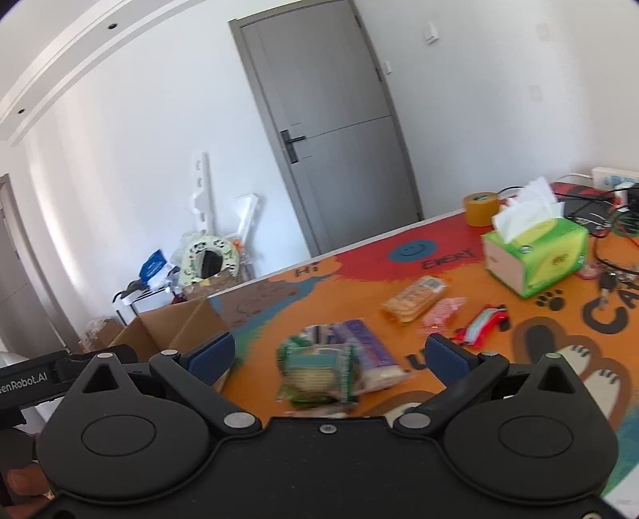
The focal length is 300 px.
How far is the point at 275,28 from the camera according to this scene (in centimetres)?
153.6

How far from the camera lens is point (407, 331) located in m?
0.349

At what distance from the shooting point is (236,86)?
65.64 inches

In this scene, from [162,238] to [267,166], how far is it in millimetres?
951

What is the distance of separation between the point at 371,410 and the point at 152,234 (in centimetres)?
219.6

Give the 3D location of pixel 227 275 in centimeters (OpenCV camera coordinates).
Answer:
(-62.5, 7.2, 178.6)

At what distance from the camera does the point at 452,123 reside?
1.191 meters

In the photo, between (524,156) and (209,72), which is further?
(209,72)

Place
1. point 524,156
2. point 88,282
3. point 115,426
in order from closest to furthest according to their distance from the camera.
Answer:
point 115,426 < point 524,156 < point 88,282

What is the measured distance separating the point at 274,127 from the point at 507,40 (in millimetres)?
1519

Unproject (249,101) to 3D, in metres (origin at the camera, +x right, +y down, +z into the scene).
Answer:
(-0.522, -1.073, 1.717)

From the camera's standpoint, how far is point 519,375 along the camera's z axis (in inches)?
2.87

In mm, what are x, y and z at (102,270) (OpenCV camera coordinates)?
(-1920, 58, 2006)

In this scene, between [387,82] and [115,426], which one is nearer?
[115,426]

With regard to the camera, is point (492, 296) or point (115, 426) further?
point (492, 296)

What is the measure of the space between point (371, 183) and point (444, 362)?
6.573 ft

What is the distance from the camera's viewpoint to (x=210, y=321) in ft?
1.180

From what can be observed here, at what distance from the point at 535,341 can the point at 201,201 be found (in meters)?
1.951

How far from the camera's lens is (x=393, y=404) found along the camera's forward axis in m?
0.258

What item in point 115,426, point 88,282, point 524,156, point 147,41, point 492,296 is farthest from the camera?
point 88,282

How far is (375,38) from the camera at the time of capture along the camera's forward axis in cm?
152.7

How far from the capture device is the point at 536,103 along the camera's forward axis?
630 millimetres

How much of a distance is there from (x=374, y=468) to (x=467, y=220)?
60.5 cm
